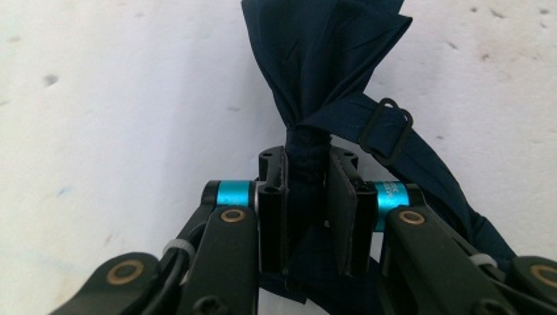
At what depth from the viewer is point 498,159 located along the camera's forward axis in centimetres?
11.0

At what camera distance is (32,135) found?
0.145m

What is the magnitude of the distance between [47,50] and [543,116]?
0.228m

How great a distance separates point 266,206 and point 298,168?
2.1cm

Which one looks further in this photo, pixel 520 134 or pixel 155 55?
pixel 155 55

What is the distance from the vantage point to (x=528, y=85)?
0.110 m

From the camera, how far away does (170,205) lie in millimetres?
131

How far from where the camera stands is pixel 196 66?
13.3cm

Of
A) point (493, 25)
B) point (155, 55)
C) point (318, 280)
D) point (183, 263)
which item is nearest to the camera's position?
point (183, 263)

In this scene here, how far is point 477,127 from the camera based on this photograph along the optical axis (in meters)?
0.112

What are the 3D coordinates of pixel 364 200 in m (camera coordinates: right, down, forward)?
(0.022, 0.011, 0.073)

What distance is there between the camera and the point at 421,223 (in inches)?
2.65

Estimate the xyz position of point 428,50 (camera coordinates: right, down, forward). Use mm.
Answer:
(63, -44, 117)

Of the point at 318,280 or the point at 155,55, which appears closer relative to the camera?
the point at 318,280

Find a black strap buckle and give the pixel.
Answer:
(385,130)

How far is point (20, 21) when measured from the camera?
0.493 ft

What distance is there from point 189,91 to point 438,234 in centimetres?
11.4
